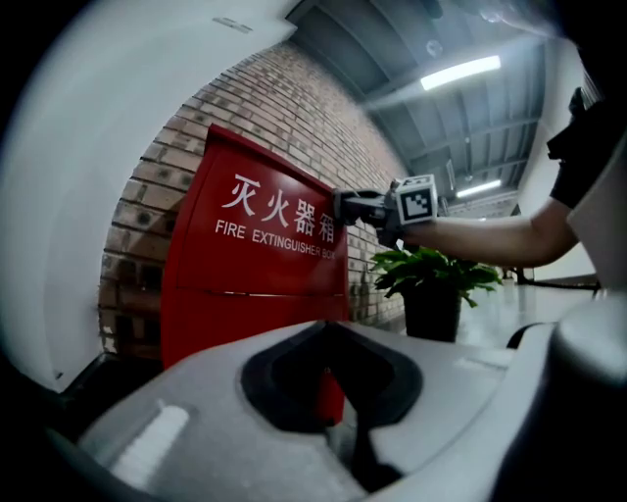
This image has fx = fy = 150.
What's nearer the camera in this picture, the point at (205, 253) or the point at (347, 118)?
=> point at (205, 253)
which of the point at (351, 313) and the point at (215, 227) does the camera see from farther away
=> point at (351, 313)
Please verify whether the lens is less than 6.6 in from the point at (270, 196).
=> Nope.
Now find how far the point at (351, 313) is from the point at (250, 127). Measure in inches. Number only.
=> 34.3
